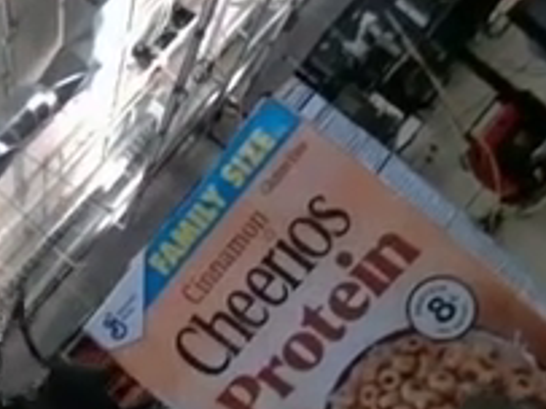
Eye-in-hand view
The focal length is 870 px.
> How far is the surface at column 49, row 146 from me, looking through this camera (m)? Return JSON.
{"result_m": 5.69}
> What's the front-to-back distance from the surface at column 264, row 146 to the surface at column 412, row 108, relative to the camera (m)? Return JSON.
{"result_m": 5.02}
> What is the distance between the camera and the surface at column 103, row 39 (m)? Return JSON.
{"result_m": 5.71}
> Give me the range from the camera to the surface at column 186, row 63. In m, please. Return JSON.
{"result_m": 5.76}
> Estimate the distance from the camera to the surface at column 149, row 149. In m, please. Return JSON.
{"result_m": 5.78}
